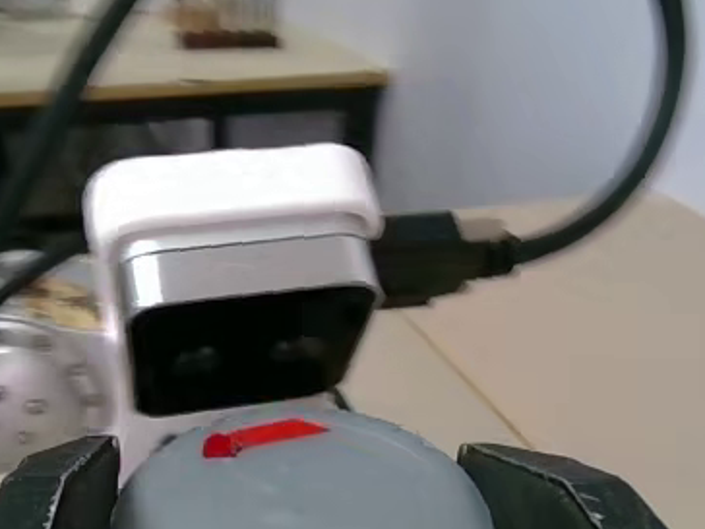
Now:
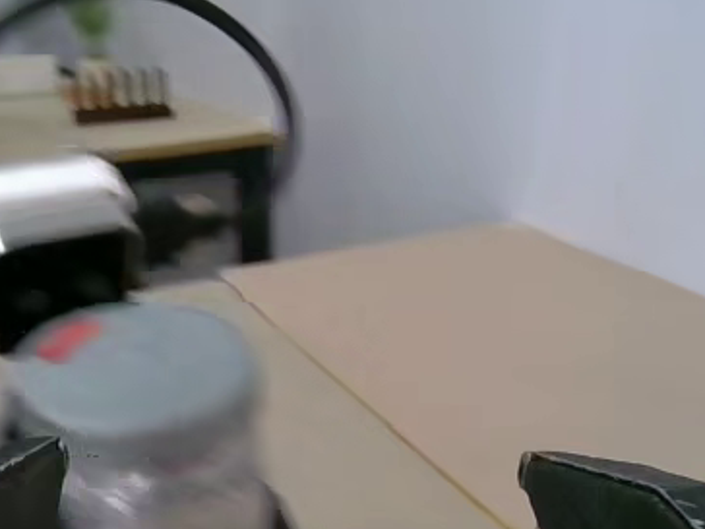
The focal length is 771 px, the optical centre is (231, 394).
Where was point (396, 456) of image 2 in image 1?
hidden
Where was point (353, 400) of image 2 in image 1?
[481, 383]
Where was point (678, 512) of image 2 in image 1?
on the gripper
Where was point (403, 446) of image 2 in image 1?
[537, 443]
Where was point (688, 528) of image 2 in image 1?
on the gripper
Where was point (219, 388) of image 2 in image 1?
moved
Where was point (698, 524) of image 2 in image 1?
on the gripper
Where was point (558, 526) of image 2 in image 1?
on the gripper
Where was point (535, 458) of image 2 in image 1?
on the gripper
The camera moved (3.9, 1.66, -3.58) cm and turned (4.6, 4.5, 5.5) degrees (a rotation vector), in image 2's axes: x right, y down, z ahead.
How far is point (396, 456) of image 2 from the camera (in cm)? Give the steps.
Same point in image 1: hidden, so can't triangulate
Estimated depth ~ 50.5 cm
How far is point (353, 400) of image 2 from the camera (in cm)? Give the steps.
Same point in image 1: (481, 383)
Lens distortion: small
With the camera's turn undone = (481, 383) rotated by (-4.6, -4.5, -5.5) degrees = (417, 424)
Parallax in x = 417 - 353 = 64 px
Pixels from centre = 417 - 231 = 186 px
Depth = (focal length * move right - pixels from centre * move ahead) / parallax = (771 * 3.9 - 186 * (-3.58)) / 64 = (3006.9 - (-665.88)) / 64 = 3672.78 / 64 = 57.4 cm
